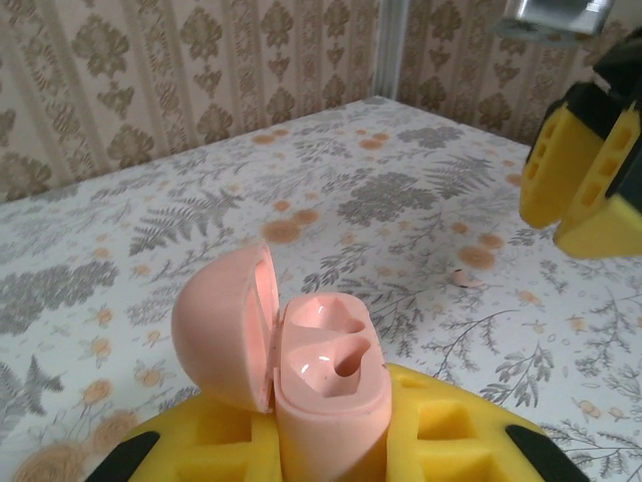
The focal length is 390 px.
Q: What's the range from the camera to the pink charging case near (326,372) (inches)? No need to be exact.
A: approx. 3in
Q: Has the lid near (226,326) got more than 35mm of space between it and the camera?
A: yes
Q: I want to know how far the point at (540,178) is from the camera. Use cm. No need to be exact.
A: approx. 21cm
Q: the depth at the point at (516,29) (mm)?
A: approx. 171mm
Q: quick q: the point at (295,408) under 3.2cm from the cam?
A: no
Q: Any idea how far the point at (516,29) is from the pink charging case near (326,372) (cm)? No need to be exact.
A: approx. 17cm
